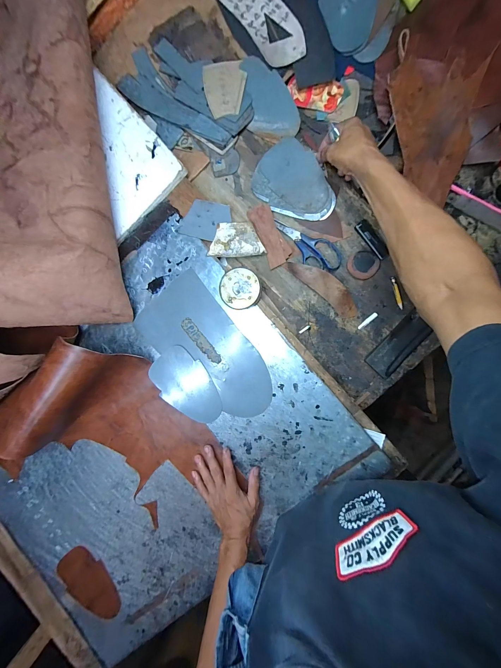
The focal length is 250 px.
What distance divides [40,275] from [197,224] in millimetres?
272

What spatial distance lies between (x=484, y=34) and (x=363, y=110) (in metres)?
0.188

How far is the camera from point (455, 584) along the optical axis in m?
0.161

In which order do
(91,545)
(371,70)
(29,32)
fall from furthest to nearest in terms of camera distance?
1. (91,545)
2. (371,70)
3. (29,32)

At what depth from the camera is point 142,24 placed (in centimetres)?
49.1

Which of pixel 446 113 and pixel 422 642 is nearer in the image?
pixel 422 642

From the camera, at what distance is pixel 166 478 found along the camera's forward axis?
520mm

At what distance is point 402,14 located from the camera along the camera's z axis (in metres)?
0.450

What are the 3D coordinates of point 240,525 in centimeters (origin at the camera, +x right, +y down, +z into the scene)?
(-1.8, 34.8, 45.2)

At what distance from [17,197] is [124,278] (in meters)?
0.196

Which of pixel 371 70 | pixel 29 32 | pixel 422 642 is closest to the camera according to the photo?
pixel 422 642

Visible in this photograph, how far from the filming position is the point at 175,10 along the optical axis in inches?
19.01

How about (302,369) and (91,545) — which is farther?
(91,545)

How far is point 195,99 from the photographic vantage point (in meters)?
0.482

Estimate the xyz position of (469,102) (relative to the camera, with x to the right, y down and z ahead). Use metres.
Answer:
(0.367, -0.388, 0.417)

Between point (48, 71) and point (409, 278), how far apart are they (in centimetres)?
62.3

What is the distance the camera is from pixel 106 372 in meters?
0.464

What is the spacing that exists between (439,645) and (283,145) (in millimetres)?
628

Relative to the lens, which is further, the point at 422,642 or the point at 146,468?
the point at 146,468

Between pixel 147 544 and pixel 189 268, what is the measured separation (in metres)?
0.587

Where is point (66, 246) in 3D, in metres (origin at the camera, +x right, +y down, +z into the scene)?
(-0.297, -0.141, 0.401)

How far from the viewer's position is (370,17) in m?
0.451

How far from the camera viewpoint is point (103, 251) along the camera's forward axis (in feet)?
1.415
